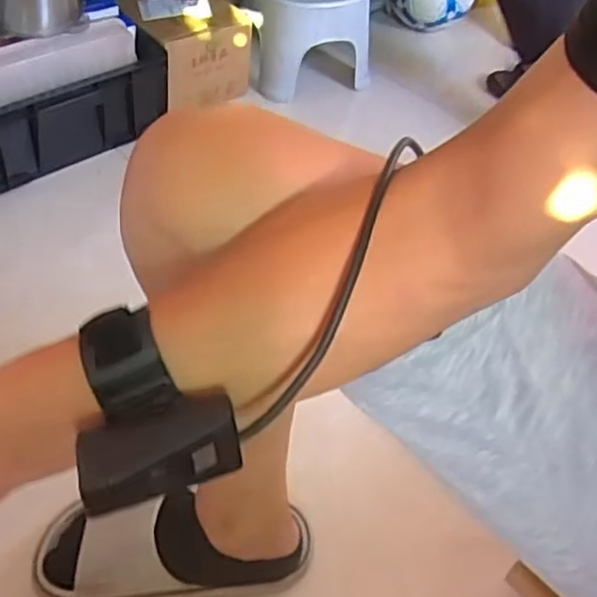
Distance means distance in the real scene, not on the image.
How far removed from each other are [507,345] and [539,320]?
0.079ft

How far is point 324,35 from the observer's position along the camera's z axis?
1.267 m

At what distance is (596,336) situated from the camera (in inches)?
16.54

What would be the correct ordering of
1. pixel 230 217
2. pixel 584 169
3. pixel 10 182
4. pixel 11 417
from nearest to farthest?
1. pixel 584 169
2. pixel 11 417
3. pixel 230 217
4. pixel 10 182

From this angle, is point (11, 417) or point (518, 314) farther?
point (518, 314)

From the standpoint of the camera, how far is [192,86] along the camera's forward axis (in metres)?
1.253

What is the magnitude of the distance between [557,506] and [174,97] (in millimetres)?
1019

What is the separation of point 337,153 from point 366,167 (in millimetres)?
21

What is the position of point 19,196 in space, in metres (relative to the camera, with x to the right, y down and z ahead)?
(-0.456, -0.166, 1.084)

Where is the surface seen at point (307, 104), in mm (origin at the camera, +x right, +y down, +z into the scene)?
(18, -397, 1356)

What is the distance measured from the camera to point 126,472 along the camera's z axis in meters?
0.301

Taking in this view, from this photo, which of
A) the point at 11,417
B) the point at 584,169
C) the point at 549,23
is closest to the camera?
the point at 584,169

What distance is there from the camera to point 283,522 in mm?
727

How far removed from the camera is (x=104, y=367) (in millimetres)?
328

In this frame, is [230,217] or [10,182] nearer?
[230,217]

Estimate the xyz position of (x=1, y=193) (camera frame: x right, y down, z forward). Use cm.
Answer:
(-48.6, -17.2, 108.1)

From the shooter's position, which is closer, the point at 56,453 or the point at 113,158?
the point at 56,453

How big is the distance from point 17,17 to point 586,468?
3.082 feet

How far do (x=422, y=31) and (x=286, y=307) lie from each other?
1.421m

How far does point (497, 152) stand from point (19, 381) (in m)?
0.249

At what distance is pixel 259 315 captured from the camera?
333 millimetres

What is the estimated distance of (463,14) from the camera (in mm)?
1533

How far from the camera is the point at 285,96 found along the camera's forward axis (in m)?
1.336
